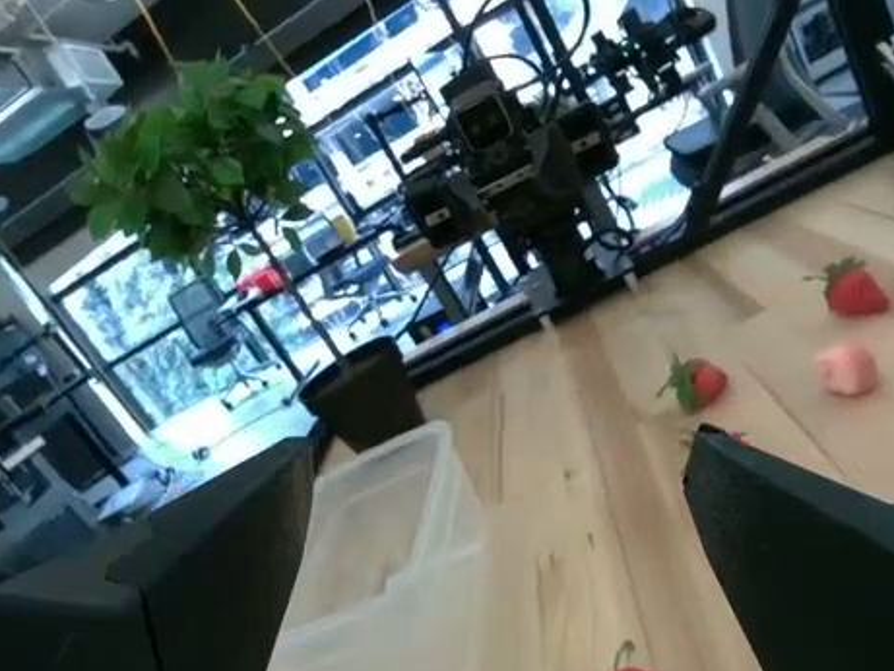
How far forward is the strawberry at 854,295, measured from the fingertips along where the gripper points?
approx. 12.6 inches
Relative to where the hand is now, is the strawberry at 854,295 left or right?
right
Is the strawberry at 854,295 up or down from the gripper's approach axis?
down
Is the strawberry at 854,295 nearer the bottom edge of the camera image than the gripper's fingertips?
no
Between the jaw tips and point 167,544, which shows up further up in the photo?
the jaw tips
